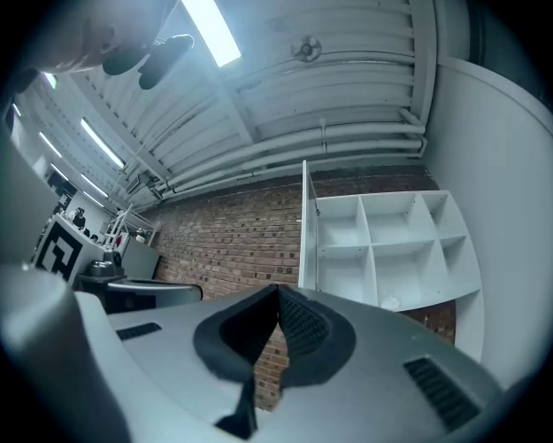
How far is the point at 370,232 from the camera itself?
0.809 m

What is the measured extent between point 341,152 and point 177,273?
7.206 ft

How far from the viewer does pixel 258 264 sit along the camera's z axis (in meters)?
1.053

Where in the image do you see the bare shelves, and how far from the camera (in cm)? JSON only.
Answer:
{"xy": [394, 248], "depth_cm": 57.0}

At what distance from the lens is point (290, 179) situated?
143.1 cm

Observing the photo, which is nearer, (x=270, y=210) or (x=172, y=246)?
(x=270, y=210)

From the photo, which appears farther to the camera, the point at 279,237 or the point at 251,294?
the point at 279,237

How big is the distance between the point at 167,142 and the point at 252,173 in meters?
1.504

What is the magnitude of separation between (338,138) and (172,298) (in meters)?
1.508

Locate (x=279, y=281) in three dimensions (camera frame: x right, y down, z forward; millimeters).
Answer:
(19, 439, 933)

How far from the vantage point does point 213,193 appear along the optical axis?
71.44 inches

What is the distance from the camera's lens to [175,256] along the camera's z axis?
4.733 feet

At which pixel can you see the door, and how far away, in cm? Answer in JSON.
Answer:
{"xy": [305, 228], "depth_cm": 42.6}

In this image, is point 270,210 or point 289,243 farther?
point 270,210

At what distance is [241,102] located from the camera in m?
1.078

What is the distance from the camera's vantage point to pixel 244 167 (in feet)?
4.549

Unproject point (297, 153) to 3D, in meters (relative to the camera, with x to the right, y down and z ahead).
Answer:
(0.200, -0.641, 1.176)

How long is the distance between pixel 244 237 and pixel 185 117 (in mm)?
1639

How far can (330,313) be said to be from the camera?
0.062 meters
